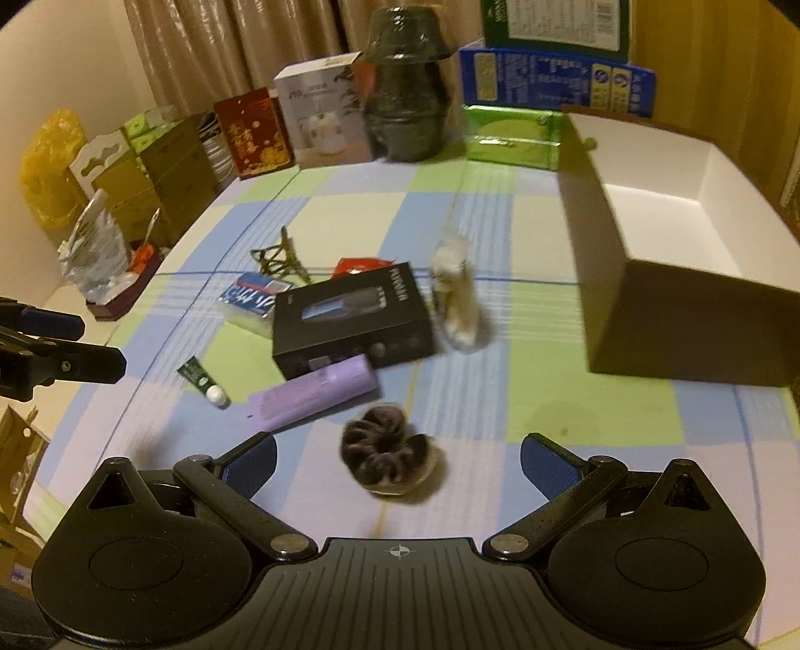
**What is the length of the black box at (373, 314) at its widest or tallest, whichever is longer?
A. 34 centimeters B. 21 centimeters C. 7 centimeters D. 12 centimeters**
D

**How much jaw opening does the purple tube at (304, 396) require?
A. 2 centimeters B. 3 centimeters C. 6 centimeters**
B

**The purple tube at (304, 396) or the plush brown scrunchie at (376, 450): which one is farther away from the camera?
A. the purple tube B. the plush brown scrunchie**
A

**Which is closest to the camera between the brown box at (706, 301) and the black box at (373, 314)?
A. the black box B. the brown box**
B

